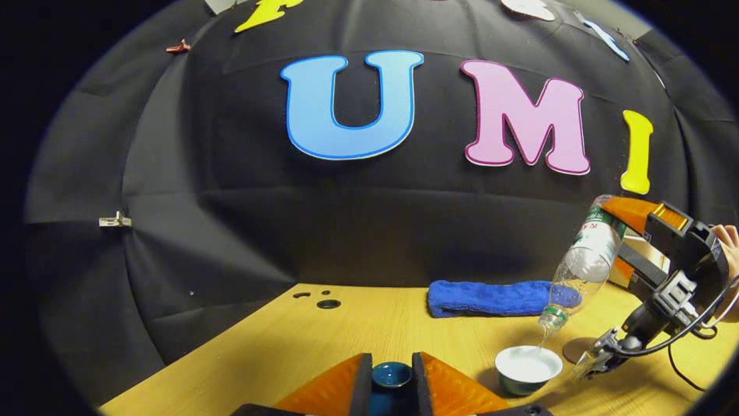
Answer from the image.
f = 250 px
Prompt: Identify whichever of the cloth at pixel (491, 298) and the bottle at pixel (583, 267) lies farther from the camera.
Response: The cloth is the farther one.

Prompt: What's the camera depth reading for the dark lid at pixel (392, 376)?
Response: It's about 4.0 inches away.

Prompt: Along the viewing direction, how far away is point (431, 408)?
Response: That's 2.5 inches.

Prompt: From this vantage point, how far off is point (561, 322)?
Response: It's 7.2 inches away.

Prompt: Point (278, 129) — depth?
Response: The depth is 20.9 inches.

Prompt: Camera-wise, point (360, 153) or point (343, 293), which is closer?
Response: Point (360, 153).

